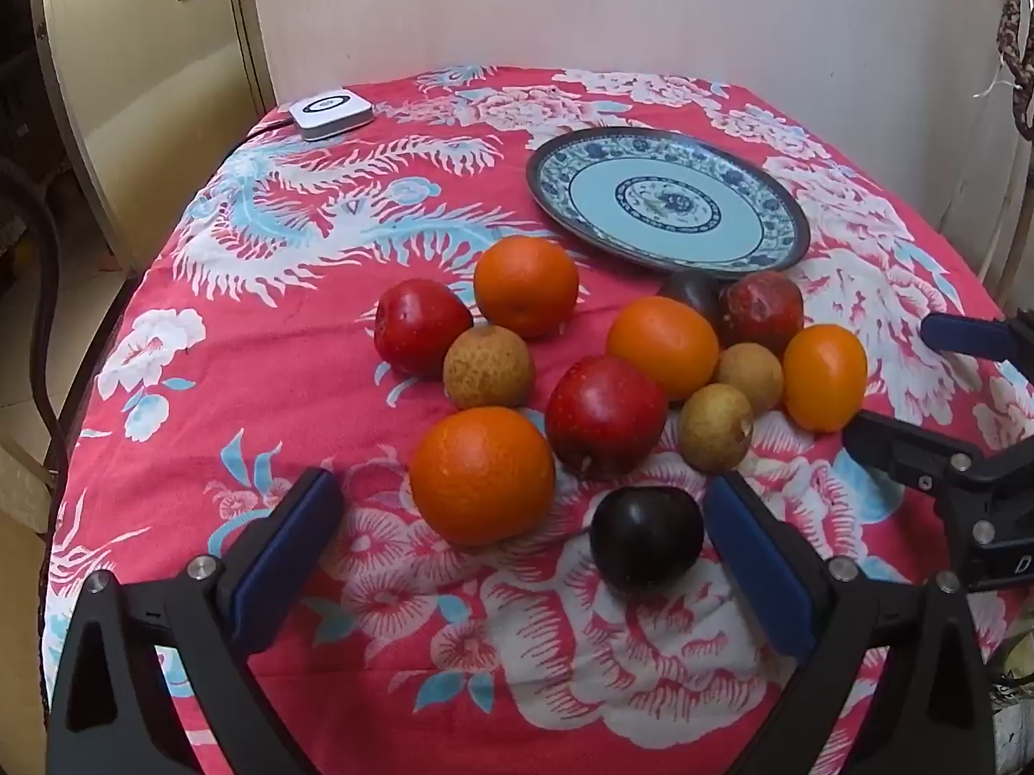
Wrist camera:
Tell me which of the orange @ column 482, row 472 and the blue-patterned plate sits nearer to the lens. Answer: the orange
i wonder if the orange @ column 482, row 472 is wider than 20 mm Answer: yes
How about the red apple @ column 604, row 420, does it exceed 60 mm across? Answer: no
